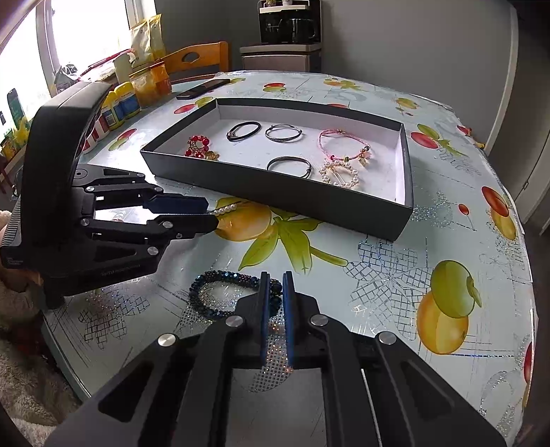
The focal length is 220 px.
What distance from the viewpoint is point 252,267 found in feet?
0.53

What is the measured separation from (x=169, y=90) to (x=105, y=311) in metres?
0.69

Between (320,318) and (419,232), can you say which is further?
(419,232)

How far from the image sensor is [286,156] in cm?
24.6

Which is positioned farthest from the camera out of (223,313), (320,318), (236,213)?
(236,213)

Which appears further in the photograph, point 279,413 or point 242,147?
point 242,147

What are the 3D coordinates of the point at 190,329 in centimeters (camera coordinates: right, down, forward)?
(-5.9, 7.4, 13.1)

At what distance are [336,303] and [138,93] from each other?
707 millimetres

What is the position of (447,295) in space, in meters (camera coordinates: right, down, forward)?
(0.140, 0.058, 0.127)

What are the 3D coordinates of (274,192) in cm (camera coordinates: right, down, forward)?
(-0.1, -2.6, 18.3)

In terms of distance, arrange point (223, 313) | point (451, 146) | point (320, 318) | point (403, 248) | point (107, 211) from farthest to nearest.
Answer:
point (451, 146)
point (107, 211)
point (403, 248)
point (223, 313)
point (320, 318)

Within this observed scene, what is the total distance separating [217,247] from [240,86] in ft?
1.65

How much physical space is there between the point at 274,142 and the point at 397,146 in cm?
16.5

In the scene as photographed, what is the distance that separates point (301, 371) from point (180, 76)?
110.3cm

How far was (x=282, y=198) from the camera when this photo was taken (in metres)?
0.18

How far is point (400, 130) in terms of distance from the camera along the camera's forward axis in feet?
0.76

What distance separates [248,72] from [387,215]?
690 mm

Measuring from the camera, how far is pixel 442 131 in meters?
0.31

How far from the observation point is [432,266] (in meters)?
0.15

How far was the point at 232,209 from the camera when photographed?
0.20 meters

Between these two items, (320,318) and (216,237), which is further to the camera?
(216,237)

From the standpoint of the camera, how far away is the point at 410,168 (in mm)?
161

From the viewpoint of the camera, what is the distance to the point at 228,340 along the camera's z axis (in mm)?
64
